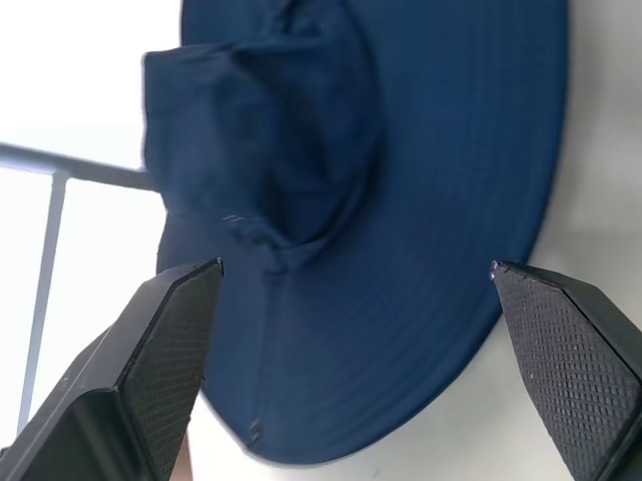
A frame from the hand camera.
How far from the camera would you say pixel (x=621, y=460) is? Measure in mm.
About 63 mm
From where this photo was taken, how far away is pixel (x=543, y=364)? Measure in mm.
About 81 mm
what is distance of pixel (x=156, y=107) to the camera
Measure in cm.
About 21.9 cm
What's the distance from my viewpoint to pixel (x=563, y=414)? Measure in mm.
About 74 mm
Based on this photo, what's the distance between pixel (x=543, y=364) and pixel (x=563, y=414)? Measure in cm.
About 1.0 cm
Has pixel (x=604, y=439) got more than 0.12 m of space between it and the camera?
Nope
